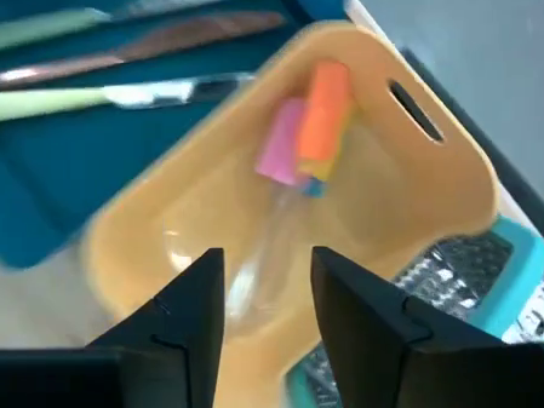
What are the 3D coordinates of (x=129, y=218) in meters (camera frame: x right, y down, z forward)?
(-0.081, 0.008, 0.216)

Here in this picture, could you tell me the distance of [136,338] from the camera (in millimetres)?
59

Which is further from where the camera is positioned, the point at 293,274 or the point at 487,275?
the point at 293,274

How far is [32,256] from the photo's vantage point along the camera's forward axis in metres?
0.238

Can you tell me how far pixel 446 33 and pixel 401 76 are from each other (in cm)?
86.2

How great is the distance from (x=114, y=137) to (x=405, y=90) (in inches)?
7.63

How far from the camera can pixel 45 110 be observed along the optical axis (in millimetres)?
259

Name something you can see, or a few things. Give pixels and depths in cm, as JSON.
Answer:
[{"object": "orange tray", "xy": [435, 167], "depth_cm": 25.6}]

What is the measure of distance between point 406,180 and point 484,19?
2.970ft

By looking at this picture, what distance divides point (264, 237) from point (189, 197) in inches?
2.34

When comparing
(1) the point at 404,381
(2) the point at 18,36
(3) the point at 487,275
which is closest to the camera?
(1) the point at 404,381

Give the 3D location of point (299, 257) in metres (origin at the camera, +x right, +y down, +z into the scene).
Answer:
(0.019, 0.037, 0.279)

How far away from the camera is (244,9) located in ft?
0.892

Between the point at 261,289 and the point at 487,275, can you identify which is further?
the point at 261,289

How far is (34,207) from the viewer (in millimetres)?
269

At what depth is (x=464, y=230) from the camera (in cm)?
23.5

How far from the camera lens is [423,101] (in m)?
0.220

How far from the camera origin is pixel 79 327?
274 mm
